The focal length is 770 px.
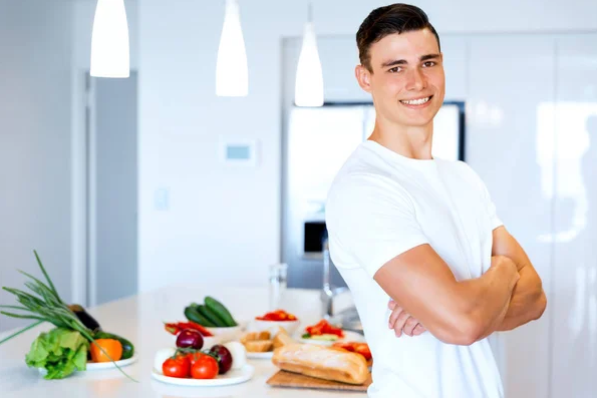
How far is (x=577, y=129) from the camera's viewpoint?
432 centimetres

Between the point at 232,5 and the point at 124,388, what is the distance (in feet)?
3.68

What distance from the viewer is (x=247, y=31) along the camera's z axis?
462 centimetres

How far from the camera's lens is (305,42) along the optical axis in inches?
110

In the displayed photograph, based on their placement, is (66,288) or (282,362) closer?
(282,362)

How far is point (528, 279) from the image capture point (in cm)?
162

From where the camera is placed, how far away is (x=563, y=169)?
14.2 feet

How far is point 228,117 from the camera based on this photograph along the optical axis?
4641mm

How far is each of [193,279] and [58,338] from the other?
2.67 metres

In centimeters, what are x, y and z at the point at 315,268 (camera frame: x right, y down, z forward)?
(10, 41, 453)

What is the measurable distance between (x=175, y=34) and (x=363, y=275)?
3.59 metres

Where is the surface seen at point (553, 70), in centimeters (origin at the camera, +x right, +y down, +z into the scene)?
(143, -72, 433)

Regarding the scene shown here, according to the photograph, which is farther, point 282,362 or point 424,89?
point 282,362

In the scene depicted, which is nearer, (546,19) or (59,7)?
(546,19)

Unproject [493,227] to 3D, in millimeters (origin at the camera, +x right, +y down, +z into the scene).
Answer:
(428, 62, 1701)

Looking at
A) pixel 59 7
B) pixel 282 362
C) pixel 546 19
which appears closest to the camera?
pixel 282 362

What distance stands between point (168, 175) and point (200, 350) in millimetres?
2704

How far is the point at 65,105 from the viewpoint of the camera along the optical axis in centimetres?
556

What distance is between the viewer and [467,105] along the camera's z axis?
4.41 meters

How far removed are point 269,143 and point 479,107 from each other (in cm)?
123

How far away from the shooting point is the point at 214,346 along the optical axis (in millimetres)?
2151

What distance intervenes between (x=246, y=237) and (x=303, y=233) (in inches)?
14.1

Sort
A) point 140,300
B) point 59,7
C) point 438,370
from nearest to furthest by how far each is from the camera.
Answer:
point 438,370 < point 140,300 < point 59,7
